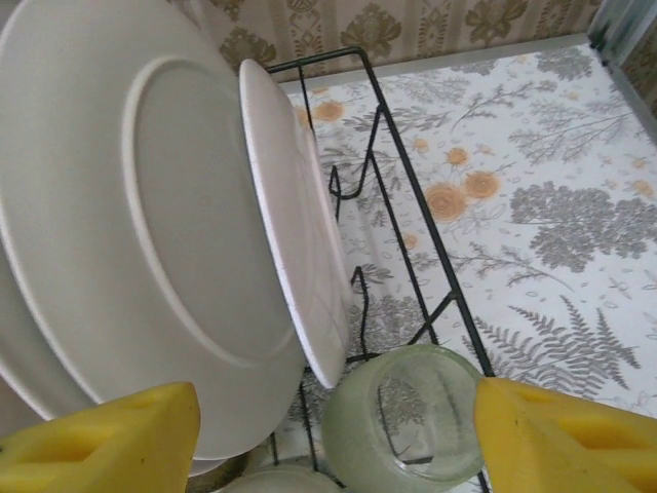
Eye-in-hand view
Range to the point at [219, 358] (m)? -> Approx. 0.179 m
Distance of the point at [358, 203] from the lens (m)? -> Approx. 0.377 m
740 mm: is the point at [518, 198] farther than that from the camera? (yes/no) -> No
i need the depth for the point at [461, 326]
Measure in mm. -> Approx. 319 mm
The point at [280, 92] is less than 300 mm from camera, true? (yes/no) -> Yes
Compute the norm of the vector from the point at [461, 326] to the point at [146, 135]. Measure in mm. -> Approx. 261 mm
